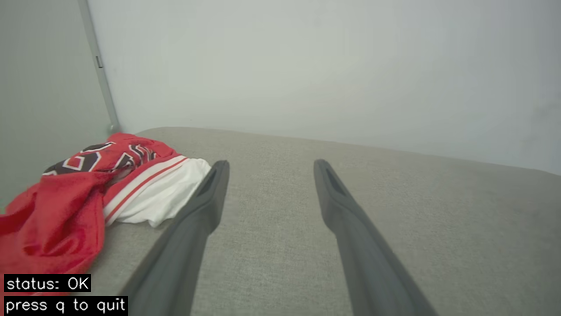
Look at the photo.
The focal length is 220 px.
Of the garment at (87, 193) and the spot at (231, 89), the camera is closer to the garment at (87, 193).
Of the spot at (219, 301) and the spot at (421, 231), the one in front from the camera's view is the spot at (219, 301).
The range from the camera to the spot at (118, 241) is 22.5 centimeters.
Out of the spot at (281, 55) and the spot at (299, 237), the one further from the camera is the spot at (281, 55).
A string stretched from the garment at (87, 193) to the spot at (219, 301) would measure 18.0 centimeters.
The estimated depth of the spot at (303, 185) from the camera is 32.5 centimeters.
